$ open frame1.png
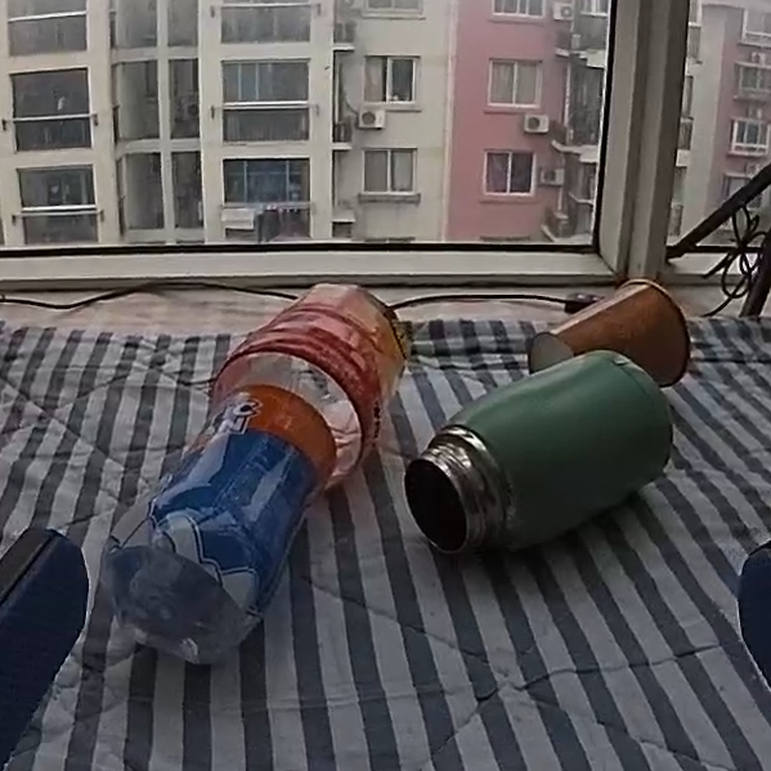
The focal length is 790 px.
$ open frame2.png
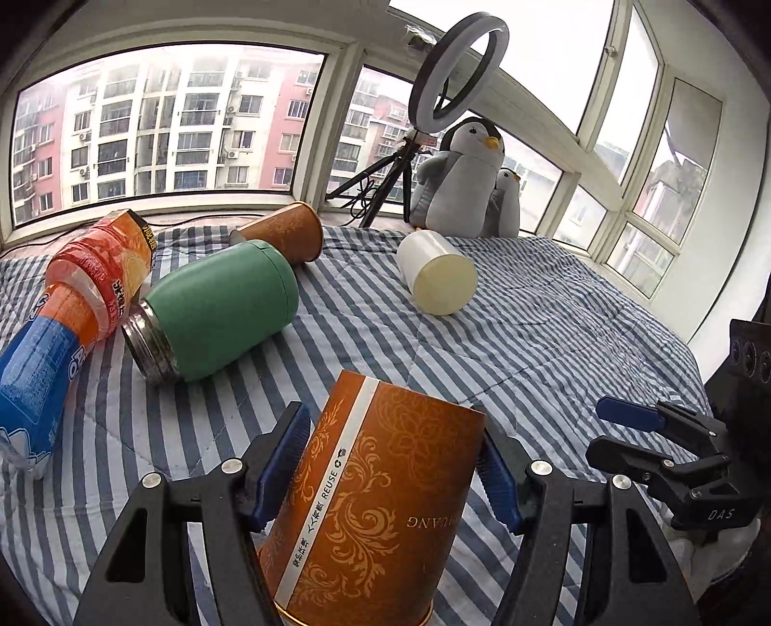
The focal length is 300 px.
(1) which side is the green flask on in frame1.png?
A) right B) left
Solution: A
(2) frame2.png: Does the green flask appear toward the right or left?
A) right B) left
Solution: B
